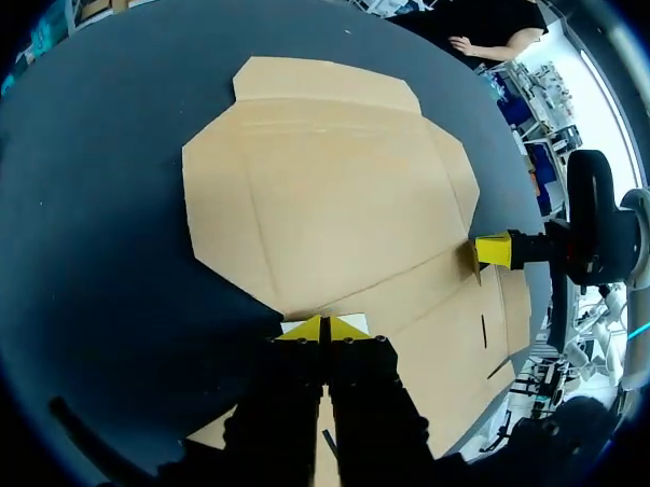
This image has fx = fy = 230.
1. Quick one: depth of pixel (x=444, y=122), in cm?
22.0 cm.
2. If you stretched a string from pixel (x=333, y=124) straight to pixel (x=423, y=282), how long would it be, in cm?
13.4 cm.
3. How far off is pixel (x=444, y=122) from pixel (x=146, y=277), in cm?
31.7 cm.
